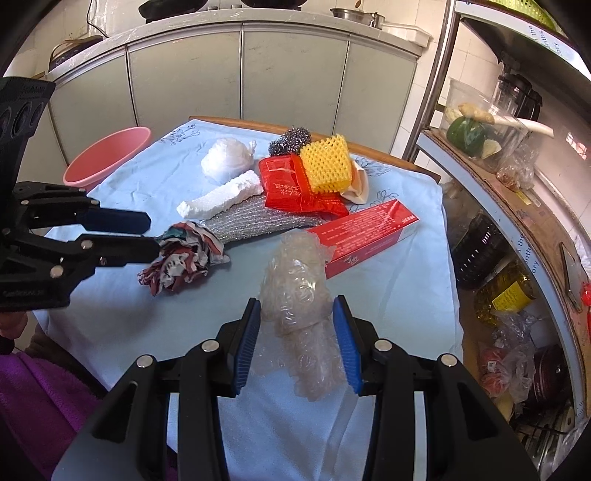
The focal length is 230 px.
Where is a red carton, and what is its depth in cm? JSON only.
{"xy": [362, 234], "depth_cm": 20.9}
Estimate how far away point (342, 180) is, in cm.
23.0
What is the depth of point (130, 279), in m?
0.175
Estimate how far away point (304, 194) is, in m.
0.236
